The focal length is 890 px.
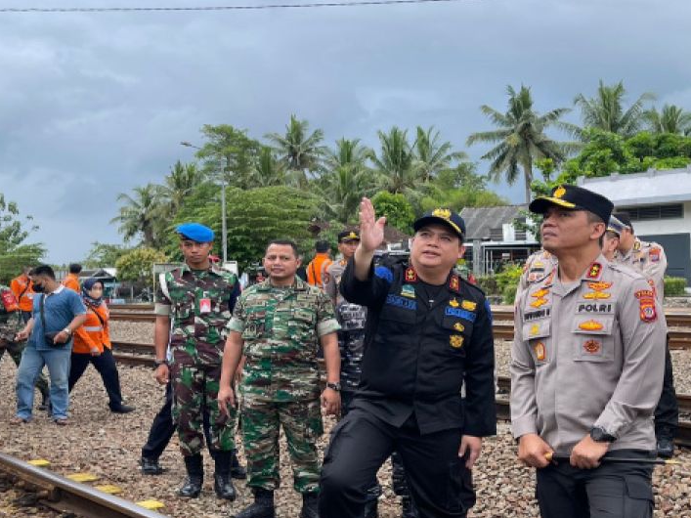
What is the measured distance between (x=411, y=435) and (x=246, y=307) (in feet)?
6.58

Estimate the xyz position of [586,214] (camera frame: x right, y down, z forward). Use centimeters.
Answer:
(94, -17, 341)

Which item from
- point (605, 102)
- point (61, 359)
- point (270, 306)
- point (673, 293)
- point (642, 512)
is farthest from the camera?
point (605, 102)

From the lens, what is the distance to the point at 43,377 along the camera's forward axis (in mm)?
11026

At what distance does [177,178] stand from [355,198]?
17.7m

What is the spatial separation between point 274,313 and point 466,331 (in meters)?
1.86

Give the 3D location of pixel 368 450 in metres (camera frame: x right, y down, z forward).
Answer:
(0.10, 0.85, 3.95)

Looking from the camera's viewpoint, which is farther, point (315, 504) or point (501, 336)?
point (501, 336)

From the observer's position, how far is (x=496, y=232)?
5147 centimetres

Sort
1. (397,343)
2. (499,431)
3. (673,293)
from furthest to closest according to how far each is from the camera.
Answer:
1. (673,293)
2. (499,431)
3. (397,343)

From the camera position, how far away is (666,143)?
4257 centimetres

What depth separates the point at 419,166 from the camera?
189 feet

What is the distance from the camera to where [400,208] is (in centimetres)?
4851

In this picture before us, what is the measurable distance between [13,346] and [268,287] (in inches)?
256

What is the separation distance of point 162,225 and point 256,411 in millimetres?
59132

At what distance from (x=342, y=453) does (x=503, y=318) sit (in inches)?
719

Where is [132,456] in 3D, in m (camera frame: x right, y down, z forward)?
(-1.88, 1.75, 8.08)

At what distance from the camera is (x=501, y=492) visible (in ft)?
20.4

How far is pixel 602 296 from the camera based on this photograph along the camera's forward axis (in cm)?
334

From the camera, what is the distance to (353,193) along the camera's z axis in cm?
5297

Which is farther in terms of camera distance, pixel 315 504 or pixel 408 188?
pixel 408 188

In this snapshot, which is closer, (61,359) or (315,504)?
(315,504)

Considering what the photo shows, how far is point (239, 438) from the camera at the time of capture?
832cm
